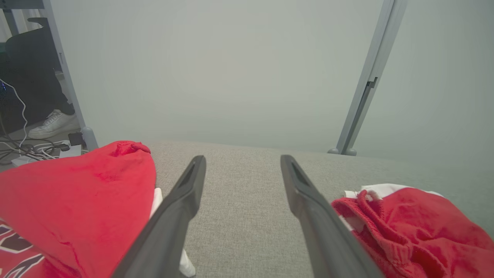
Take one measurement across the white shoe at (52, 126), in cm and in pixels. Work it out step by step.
Actual size ≈ 13.3 cm
Endpoints: (49, 114), (55, 134)
Size in the image = √((55 - 49)² + (134 - 114)²) = 21 px
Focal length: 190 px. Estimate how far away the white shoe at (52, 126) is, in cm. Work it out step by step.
Distance from the camera = focal length · actual size / size in the image = 190 · 13.3 / 21 = 120.3 cm
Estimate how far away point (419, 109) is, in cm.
63.0
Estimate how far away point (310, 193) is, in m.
0.077
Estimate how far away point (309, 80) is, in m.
0.604
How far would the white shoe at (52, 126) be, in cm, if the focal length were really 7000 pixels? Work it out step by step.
Distance from the camera = focal length · actual size / size in the image = 7000 · 13.3 / 21 = 4433.3 cm
